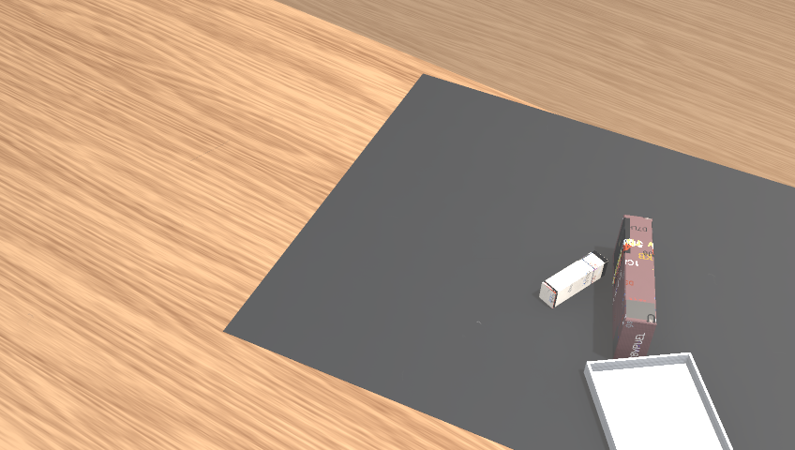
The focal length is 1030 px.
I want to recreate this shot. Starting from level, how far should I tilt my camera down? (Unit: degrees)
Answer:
44 deg
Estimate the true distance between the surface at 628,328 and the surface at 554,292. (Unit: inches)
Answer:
3 inches
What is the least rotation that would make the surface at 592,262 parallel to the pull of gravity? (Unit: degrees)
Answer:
89 deg
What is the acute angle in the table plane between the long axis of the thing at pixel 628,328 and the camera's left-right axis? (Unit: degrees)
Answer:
81 deg
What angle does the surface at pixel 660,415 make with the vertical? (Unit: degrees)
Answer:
90 deg
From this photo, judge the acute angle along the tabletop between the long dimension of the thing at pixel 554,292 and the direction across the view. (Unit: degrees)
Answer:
39 deg
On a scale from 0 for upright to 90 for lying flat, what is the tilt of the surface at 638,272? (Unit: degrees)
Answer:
90 deg
